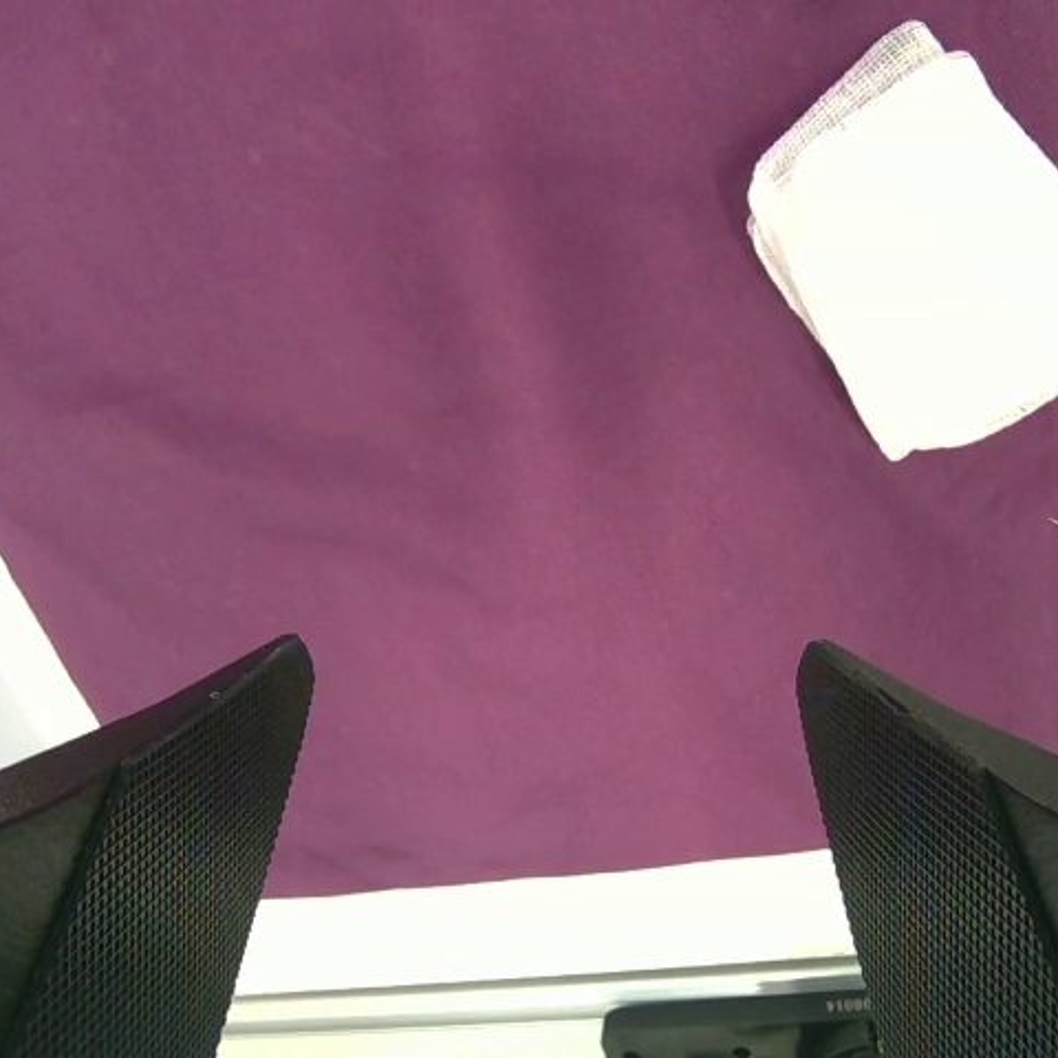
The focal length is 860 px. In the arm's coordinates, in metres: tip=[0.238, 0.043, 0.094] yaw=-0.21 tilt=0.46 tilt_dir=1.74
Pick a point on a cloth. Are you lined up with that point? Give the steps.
Cloth: at (920, 232)
Where the gripper would land: (601, 515)
Offset right in the image: about 0.059 m
Offset up in the image: about 0.066 m
Image right, in the arm's axes = (cos(yaw), sin(yaw)) = (cos(-0.21), sin(-0.21)) = (0.978, -0.208)
Image up, in the arm's axes = (-sin(yaw), cos(yaw)) = (0.208, 0.978)
Move = offset right * image right + offset up * image up = 0.059 * (0.978, -0.208) + 0.066 * (0.208, 0.978) = (0.071, 0.052) m
Target = tip + move = (0.238, 0.043) + (0.071, 0.052) = (0.309, 0.095) m
Distance to move = sqrt(0.071^2 + 0.052^2) = 0.088 m
Lined up (within 0.02 m)? 0.088 >= 0.02, so no
